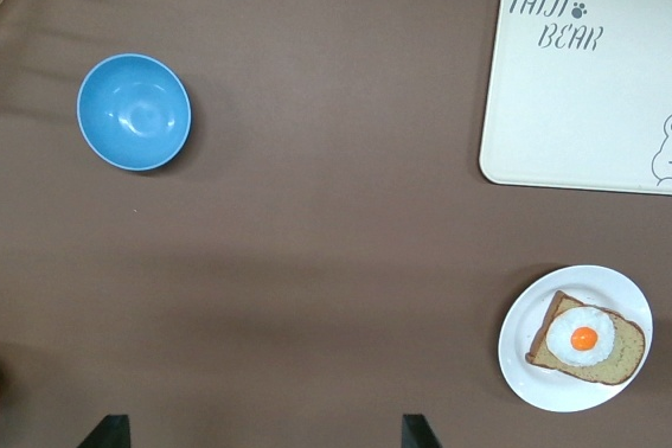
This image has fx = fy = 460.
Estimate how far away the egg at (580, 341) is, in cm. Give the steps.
Actual span ≈ 8.0 cm
Edges: (580, 307), (580, 365)
Apparent span = 365 - 307 = 58 px
Depth = focal length × actual span / apparent span = 460 × 8.0 / 58 = 63.4 cm
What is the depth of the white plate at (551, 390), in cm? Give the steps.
Actual span ≈ 22.1 cm
Edges: (518, 395), (631, 282)
Apparent span = √((631 - 518)² + (395 - 282)²) = 160 px
Depth = focal length × actual span / apparent span = 460 × 22.1 / 160 = 63.5 cm
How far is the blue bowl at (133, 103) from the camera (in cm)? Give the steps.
Actual span ≈ 13.7 cm
Edges: (133, 53), (133, 170)
Apparent span = 170 - 53 = 117 px
Depth = focal length × actual span / apparent span = 460 × 13.7 / 117 = 53.9 cm
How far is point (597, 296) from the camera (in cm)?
65.1
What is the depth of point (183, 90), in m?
0.544
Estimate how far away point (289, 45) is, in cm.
58.3
